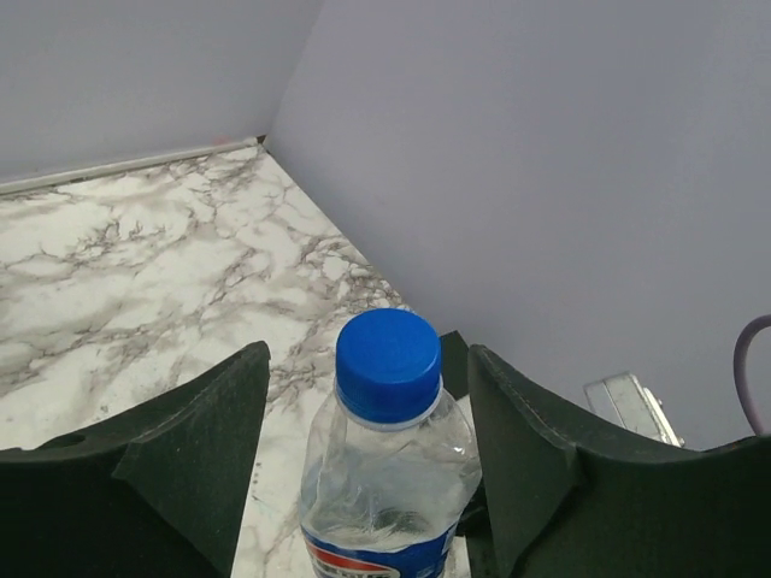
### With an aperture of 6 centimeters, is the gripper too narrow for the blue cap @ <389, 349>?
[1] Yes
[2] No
2

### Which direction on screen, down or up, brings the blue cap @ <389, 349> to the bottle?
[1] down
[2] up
1

